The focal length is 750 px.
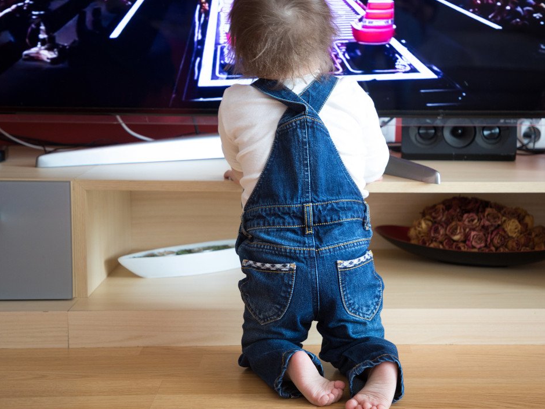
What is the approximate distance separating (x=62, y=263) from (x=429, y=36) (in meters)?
1.00

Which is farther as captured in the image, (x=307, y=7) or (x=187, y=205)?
(x=187, y=205)

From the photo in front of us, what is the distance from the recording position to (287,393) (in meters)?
1.40

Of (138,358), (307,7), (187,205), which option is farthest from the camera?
(187,205)

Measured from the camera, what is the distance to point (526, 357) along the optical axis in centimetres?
157

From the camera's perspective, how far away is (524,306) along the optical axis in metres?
1.63

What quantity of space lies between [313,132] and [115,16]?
0.73 metres

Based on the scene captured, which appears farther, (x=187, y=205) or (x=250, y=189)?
(x=187, y=205)

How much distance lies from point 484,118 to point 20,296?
3.80ft

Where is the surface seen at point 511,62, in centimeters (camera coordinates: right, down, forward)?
(57, -34, 178)

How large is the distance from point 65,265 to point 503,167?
1040mm

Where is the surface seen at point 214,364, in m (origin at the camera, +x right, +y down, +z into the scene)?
(-0.12, 0.33, 1.58)

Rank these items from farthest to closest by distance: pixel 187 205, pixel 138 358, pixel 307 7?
pixel 187 205 → pixel 138 358 → pixel 307 7

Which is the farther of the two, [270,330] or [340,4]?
[340,4]

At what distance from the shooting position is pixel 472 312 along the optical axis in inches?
64.0

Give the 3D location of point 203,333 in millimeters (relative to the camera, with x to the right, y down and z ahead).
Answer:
(-152, 287, 1685)

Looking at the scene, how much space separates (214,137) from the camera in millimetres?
1910

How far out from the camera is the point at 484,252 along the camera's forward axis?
1833 mm

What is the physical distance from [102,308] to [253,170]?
53 centimetres

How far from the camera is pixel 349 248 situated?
138 cm

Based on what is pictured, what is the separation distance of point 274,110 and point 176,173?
0.43 metres

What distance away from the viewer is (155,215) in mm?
2127

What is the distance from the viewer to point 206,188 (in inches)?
64.3
